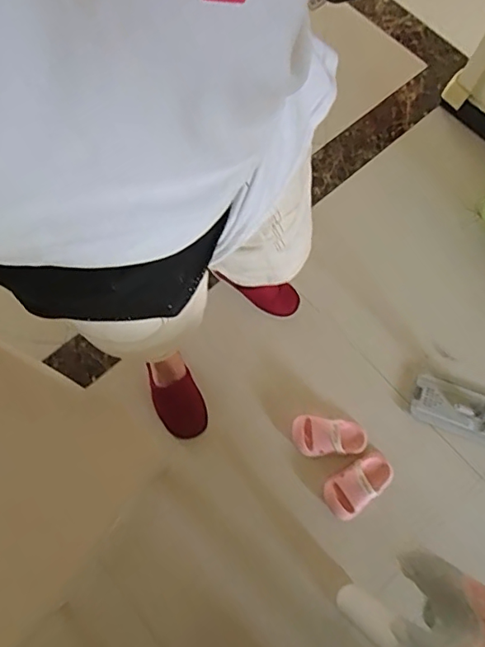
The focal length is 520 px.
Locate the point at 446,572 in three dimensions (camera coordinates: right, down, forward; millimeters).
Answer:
(255, 310, 682)

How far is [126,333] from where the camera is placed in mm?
666

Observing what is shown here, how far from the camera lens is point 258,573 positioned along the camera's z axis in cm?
123.7

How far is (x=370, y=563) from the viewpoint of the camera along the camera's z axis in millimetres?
1221

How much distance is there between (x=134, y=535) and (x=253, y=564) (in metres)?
0.28

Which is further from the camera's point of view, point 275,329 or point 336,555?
point 275,329

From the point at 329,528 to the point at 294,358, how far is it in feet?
1.36

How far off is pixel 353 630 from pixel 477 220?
3.525ft

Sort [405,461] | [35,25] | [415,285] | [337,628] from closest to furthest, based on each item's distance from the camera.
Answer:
[35,25] < [337,628] < [405,461] < [415,285]

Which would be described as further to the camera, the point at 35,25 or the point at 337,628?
the point at 337,628

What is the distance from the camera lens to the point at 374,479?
1256 millimetres

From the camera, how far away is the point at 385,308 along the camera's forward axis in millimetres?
1447

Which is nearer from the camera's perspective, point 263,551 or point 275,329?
point 263,551

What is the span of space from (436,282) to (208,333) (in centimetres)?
66.1

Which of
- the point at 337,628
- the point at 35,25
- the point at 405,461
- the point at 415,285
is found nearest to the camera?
the point at 35,25

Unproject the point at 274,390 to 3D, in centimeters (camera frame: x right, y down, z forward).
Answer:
(8.1, 17.0, 135.7)

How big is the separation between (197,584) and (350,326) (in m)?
0.74

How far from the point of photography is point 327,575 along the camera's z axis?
1223mm

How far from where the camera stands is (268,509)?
127.7cm

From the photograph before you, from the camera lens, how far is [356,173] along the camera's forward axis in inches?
61.20

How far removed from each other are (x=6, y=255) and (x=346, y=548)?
115.7 cm

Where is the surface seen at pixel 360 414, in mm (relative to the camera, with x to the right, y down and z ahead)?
(301, 232, 1361)

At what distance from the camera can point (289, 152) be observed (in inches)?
19.10
